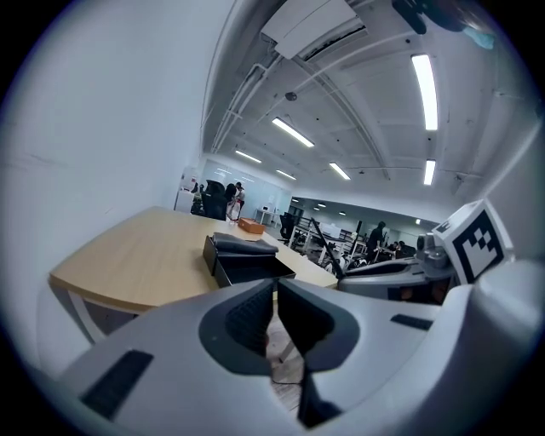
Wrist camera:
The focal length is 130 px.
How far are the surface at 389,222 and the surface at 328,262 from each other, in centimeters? 428.7 cm
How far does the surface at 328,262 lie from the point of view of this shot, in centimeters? 218.4 cm
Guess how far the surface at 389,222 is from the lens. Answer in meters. 4.188 m
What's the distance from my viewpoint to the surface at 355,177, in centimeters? 476.4 cm
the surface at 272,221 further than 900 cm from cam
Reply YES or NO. NO
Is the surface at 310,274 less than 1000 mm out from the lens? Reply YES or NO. YES
